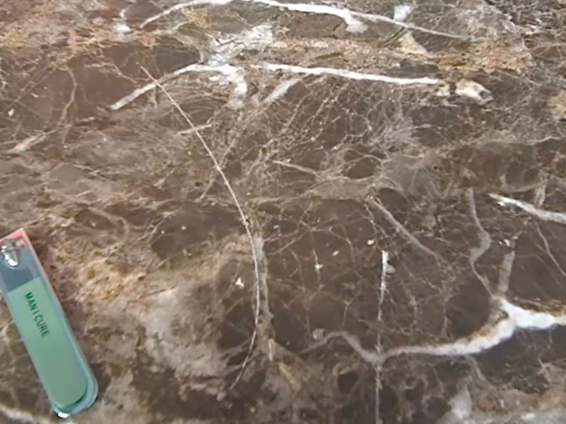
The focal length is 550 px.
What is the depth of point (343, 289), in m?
0.190
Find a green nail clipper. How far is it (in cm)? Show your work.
Location: (41, 331)
Endpoints: (2, 237), (82, 411)
Span in pixels = √((82 - 2)² + (411 - 237)²) = 192 px
True span ≈ 6.2 cm
Distance from the camera = focal length × true span / span in pixels = 550 × 6.2 / 192 = 17.8 cm
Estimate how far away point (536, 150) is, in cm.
24.2
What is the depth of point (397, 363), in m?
0.177
